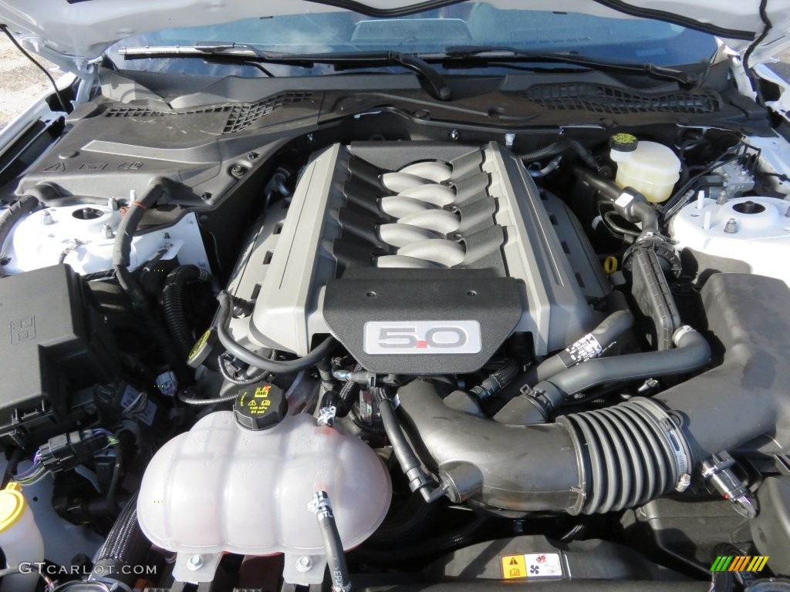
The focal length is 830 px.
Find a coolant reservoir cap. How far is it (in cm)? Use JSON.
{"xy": [260, 405], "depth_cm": 93.9}
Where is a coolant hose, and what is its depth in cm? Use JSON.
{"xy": [605, 374], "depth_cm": 95.2}
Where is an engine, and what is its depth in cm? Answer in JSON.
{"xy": [419, 259], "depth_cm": 114.8}
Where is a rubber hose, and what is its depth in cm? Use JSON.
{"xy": [550, 453], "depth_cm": 87.9}
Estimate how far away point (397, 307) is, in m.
0.99
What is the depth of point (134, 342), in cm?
120.0
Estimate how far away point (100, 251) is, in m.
1.18
